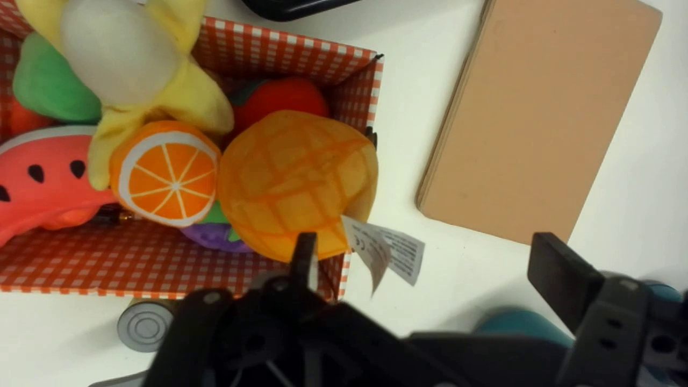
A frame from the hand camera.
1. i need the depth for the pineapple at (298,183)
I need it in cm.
about 17.9 centimeters
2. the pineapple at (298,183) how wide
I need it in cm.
about 8.0 centimeters
